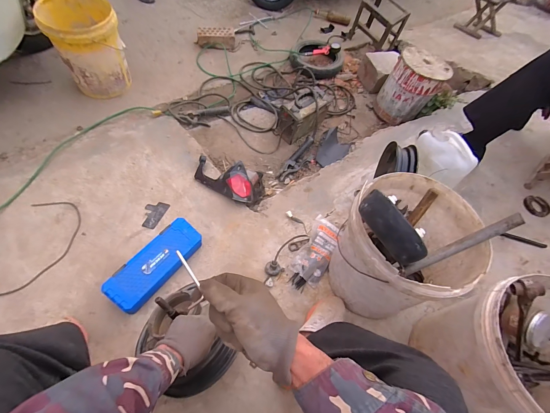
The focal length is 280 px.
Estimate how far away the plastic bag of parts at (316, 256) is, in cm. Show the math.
Edge pixels: (332, 223), (296, 289)
True size ≈ 25.8 cm
Apparent size = sqrt((332 - 296)^2 + (289 - 223)^2) = 75 px
Depth = focal length * true size / apparent size = 280 * 25.8 / 75 = 96.3 cm
